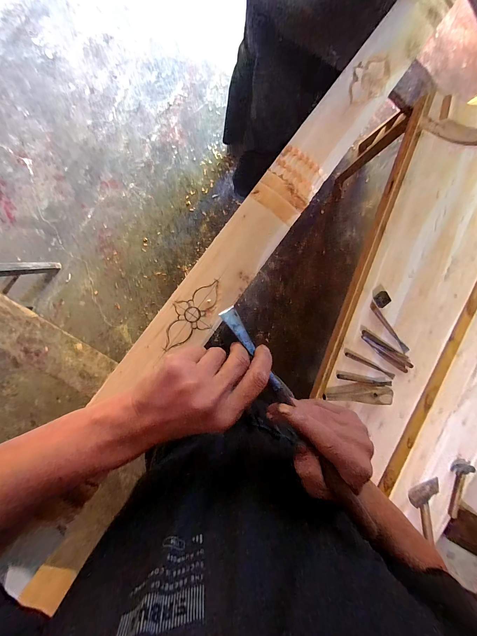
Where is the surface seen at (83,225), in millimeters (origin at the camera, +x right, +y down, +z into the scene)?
(-800, -477, 1255)

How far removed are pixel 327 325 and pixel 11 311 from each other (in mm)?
1457

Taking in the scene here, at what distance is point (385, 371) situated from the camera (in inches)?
40.02

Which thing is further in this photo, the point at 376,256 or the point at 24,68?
the point at 24,68

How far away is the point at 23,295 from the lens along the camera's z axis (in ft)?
3.973

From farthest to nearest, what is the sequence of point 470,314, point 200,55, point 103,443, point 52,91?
point 200,55 > point 52,91 > point 470,314 > point 103,443

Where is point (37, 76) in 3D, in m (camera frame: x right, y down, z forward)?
(-0.992, -1.191, 1.202)

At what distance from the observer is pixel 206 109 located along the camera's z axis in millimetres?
1336

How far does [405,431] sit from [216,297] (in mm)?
1240

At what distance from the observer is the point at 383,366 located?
1010mm

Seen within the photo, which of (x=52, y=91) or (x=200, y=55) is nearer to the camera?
(x=52, y=91)

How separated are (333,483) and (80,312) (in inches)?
55.82

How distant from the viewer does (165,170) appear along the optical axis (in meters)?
1.314

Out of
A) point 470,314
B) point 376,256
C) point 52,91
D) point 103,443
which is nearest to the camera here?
point 103,443

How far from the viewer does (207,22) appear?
1.359 meters

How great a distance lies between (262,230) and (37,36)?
1874mm

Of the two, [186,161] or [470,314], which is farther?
[186,161]

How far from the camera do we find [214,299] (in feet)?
0.952

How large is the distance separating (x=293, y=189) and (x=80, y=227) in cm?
132.1

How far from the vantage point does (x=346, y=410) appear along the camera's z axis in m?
0.289

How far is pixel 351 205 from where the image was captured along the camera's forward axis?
1.543 m

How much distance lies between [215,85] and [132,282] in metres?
1.183

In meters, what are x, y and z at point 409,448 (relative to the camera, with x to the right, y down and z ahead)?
(0.783, 0.598, 1.117)
